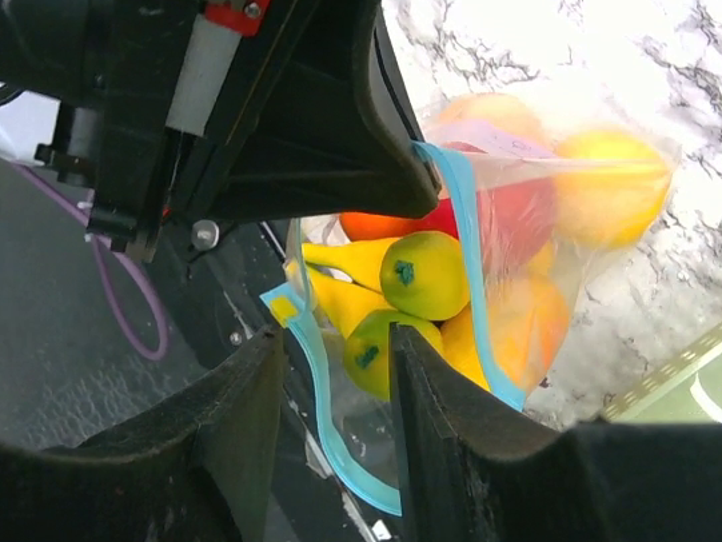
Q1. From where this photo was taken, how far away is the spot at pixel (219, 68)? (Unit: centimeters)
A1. 8.7 centimeters

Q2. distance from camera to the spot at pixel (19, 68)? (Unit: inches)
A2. 3.6 inches

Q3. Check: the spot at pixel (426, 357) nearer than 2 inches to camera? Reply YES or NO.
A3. NO

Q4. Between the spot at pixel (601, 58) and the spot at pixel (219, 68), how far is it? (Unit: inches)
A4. 15.0 inches

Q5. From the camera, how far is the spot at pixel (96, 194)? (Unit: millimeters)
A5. 114 millimeters

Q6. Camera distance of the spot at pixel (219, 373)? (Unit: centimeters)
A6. 10.4 centimeters

